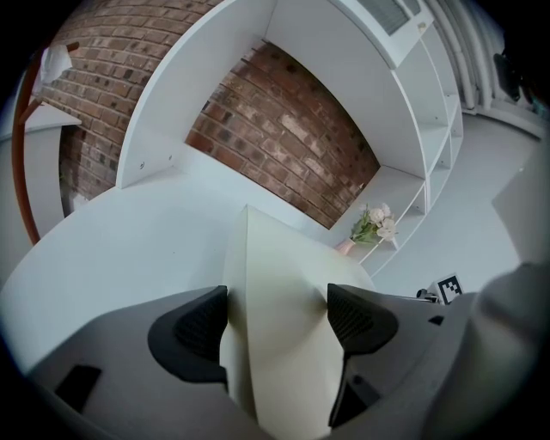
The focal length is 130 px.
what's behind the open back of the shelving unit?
there's a brick wall behind the open back of the shelving unit.
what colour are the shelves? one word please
white
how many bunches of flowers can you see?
just one
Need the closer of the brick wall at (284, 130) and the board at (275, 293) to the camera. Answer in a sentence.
Between the brick wall at (284, 130) and the board at (275, 293), the one that comes first in depth is the board.
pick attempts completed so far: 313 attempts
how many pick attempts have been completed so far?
313 attempts
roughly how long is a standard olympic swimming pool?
an olympic swimming pool is 50 metres long.
